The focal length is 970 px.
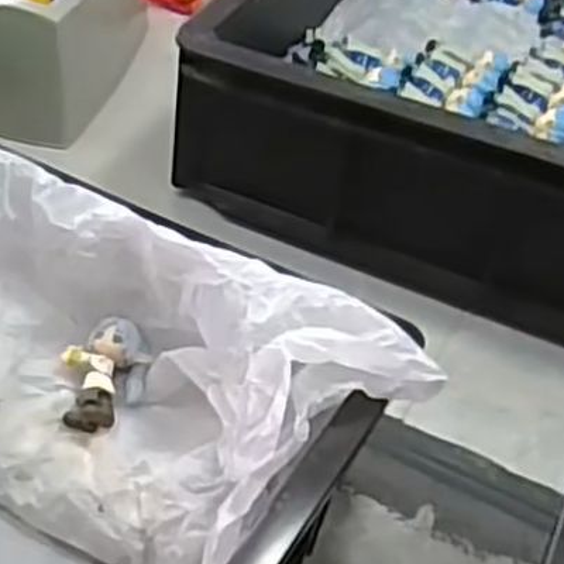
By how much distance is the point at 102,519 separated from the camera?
43.2 centimetres

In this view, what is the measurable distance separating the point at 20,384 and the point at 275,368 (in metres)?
0.153

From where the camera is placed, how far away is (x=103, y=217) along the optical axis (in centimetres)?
47.1

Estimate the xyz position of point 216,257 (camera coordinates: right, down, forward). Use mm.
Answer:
(-31, -11, 450)

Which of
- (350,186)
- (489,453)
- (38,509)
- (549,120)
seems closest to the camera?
(38,509)

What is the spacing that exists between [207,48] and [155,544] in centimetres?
31.2

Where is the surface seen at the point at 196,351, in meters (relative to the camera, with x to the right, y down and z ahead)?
(-0.042, 0.034, 0.472)

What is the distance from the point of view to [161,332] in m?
0.501

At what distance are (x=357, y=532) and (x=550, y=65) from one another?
1.375ft

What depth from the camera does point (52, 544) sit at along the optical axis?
0.437 metres

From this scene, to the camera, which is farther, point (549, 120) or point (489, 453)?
point (549, 120)

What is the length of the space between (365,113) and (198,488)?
24.8 centimetres

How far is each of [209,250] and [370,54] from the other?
34.7 cm

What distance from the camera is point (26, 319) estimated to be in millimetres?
487

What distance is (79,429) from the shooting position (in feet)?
1.542

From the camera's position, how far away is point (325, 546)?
47.8 cm

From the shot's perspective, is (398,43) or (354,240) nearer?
(354,240)

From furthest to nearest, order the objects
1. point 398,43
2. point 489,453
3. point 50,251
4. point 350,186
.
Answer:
point 398,43 → point 350,186 → point 489,453 → point 50,251

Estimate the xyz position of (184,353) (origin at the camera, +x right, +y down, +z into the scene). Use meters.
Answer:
(-0.048, 0.035, 0.472)

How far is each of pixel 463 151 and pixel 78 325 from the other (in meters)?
0.236

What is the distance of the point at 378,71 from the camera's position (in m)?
0.726

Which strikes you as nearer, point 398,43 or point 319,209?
point 319,209

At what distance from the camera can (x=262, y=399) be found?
40.5 centimetres
